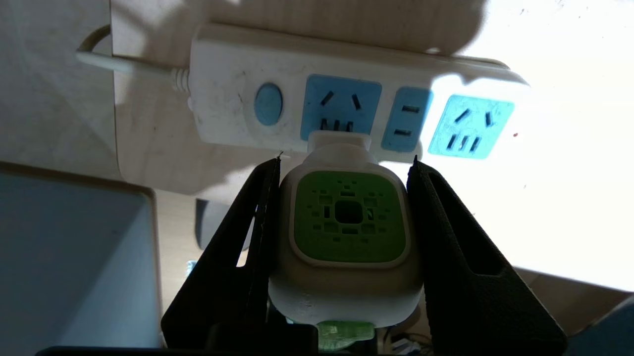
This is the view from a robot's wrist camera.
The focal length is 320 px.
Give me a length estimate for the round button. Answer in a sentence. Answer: Tip to tip, the round button measures about 2.0 centimetres.
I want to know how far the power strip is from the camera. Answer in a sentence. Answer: From the viewpoint of this photo, the power strip is 14.4 centimetres away.
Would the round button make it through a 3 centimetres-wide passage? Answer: yes
